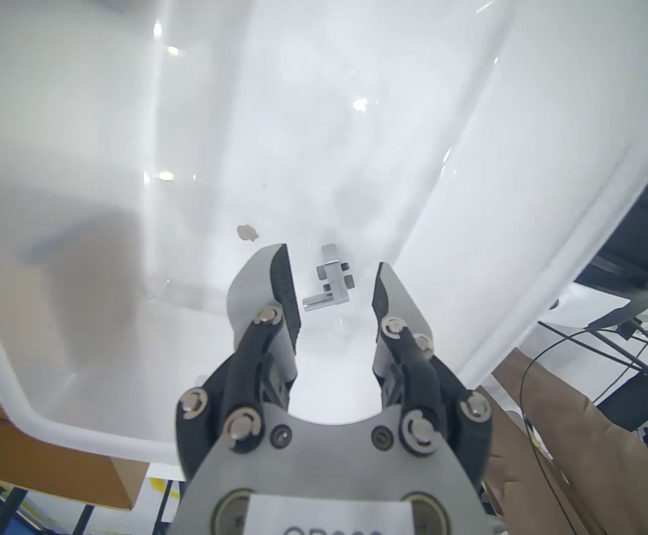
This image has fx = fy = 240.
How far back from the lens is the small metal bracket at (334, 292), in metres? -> 0.168m.
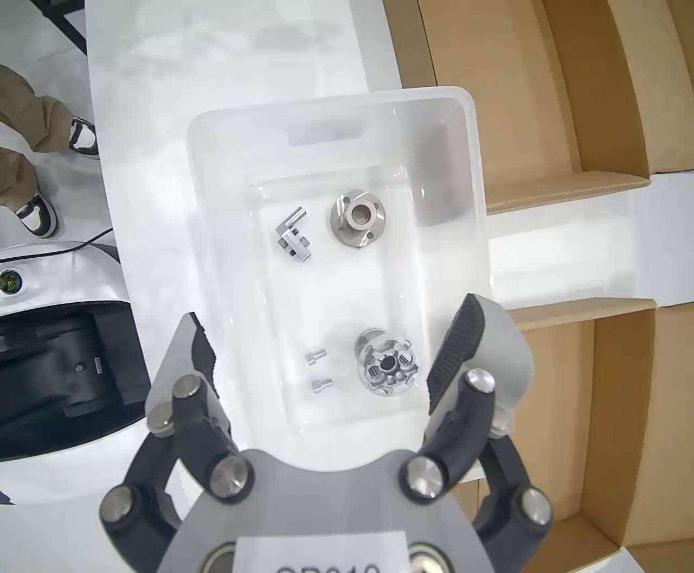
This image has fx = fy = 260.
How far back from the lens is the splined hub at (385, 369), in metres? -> 0.231m.
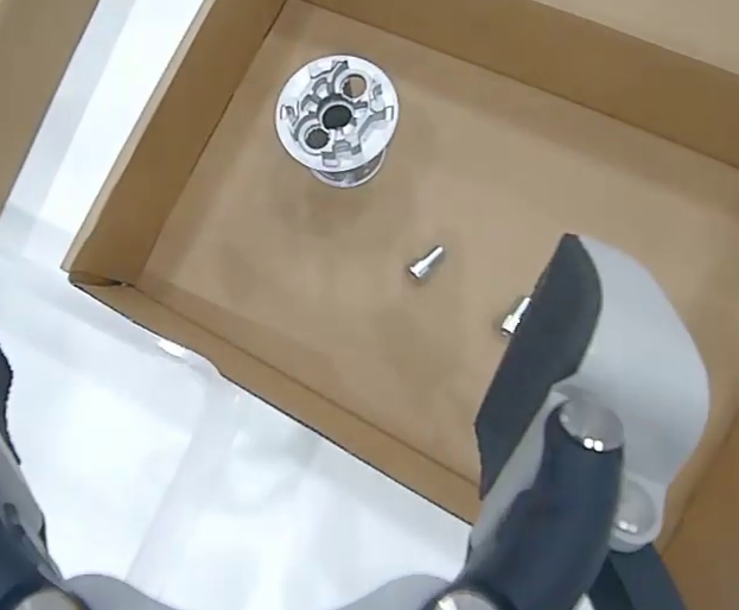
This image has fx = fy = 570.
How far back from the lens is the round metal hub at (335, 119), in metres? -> 0.265m.
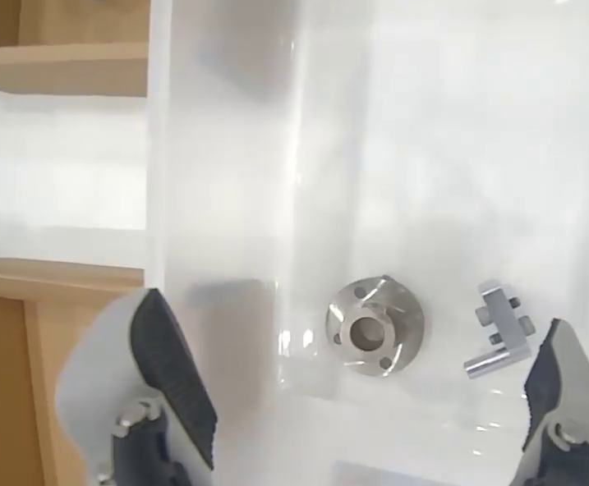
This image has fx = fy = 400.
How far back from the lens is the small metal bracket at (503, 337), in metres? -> 0.176m.
